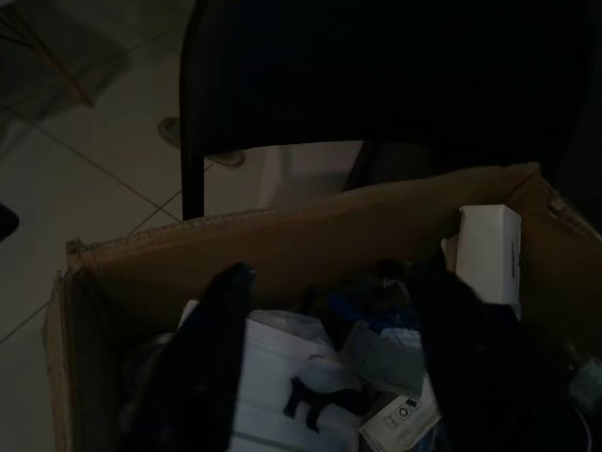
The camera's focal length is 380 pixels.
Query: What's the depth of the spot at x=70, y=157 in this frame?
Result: Approximately 93.6 cm.
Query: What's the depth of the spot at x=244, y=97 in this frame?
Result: Approximately 35.7 cm.
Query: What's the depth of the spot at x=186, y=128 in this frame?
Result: Approximately 38.8 cm.
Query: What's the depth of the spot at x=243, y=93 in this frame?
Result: Approximately 35.4 cm.
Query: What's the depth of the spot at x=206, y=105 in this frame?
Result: Approximately 35.9 cm.
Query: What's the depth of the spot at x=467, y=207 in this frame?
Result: Approximately 34.9 cm.
